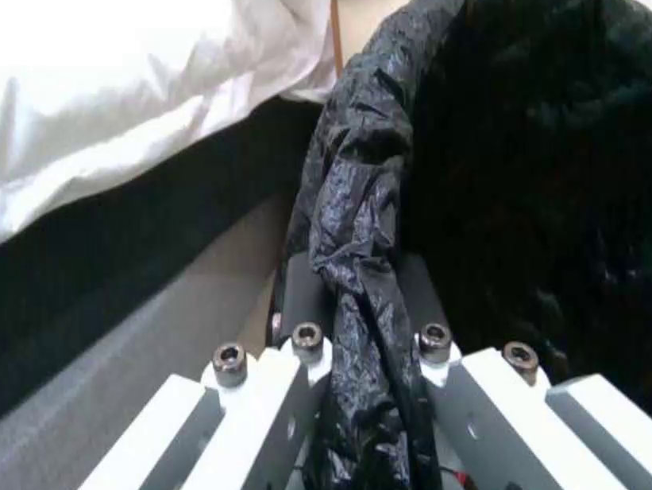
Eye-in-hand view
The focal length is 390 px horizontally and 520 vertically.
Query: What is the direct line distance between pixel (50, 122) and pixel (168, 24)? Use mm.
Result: 132 mm
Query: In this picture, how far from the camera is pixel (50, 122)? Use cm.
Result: 29 cm
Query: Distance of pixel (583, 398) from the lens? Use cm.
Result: 8 cm
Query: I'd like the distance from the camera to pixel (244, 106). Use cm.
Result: 50 cm
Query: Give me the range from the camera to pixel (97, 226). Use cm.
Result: 38 cm
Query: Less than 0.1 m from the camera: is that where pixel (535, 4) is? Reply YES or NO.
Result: NO
